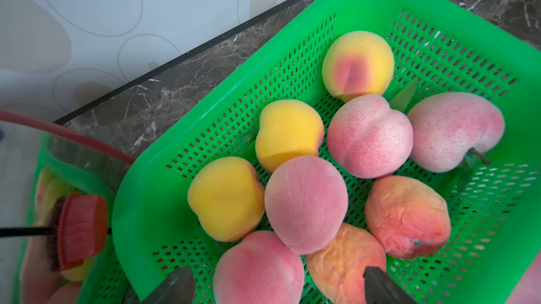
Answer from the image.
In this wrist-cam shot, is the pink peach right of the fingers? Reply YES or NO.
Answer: NO.
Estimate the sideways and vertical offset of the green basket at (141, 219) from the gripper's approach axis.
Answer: 12.1 cm to the left, then 3.7 cm down.
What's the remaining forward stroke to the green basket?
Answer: 7.7 cm.
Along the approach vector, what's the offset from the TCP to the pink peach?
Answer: 3.8 cm.
